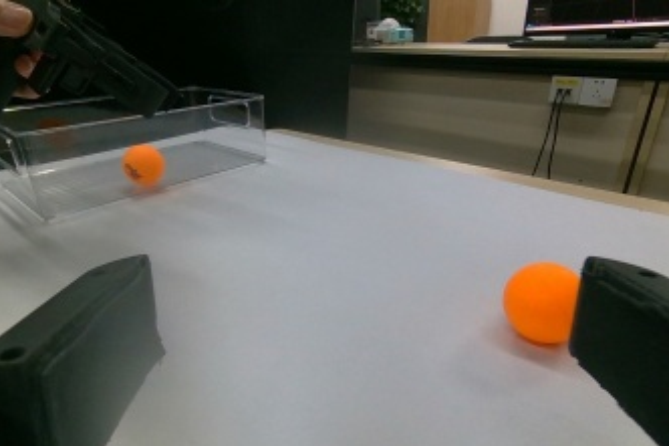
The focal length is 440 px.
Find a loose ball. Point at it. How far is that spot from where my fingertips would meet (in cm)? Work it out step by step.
Where the fingertips would meet: at (356, 267), depth ≈ 11.2 cm
Loose ball: at (541, 301), depth ≈ 20.5 cm
Forward = object depth - fingertip depth = 20.5 - 11.2 = 9.3 cm
Right of the fingertips ≈ 9.4 cm
Down from the fingertips ≈ 2.2 cm
Distance = sqrt(forward^2 + right^2 + down^2) = sqrt(9.3^2 + 9.4^2 + 2.2^2) = 13.4 cm
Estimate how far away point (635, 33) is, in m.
1.450
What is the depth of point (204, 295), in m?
0.269
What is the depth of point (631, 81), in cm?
125.6
